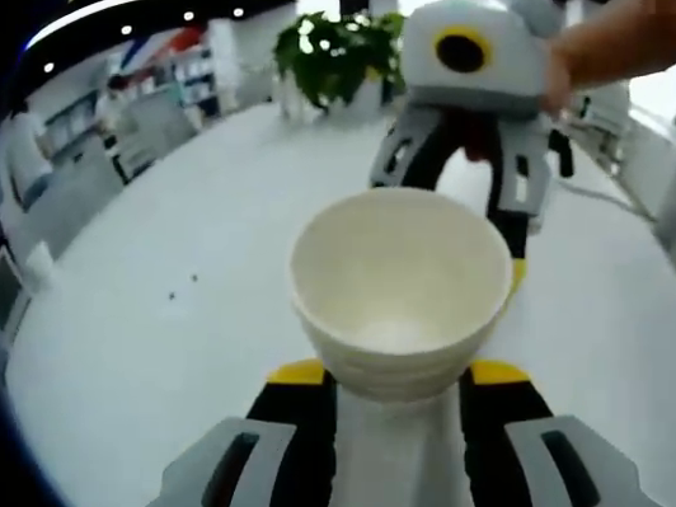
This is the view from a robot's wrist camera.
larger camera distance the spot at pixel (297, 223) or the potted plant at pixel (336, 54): potted plant at pixel (336, 54)
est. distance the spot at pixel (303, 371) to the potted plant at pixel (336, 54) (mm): 582
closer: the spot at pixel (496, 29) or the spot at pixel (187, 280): spot at pixel (496, 29)
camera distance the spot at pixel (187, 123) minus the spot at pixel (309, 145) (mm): 823
